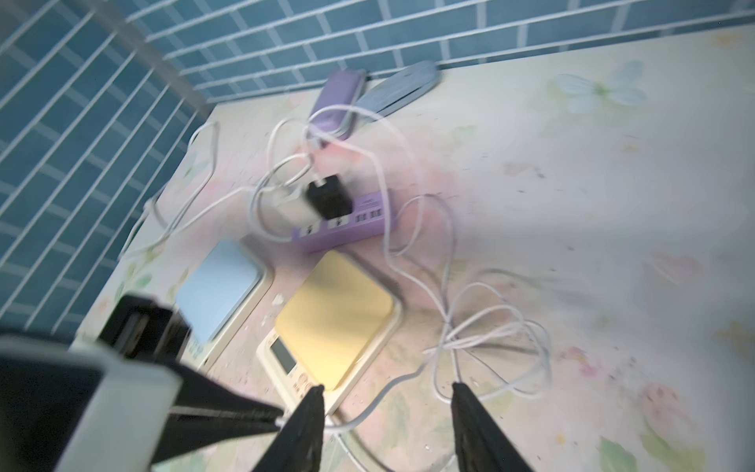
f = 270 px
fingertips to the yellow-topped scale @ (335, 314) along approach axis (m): 0.199
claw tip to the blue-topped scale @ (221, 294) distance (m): 0.406
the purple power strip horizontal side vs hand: left
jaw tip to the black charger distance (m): 0.305
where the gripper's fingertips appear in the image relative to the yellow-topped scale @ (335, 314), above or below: below
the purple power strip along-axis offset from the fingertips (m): 0.297
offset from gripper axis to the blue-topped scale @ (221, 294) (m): 0.253 left / 0.161 down
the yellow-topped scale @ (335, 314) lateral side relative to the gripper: left
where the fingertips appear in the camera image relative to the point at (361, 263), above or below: below
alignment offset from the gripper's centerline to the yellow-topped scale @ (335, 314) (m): 0.059 left / 0.134 down
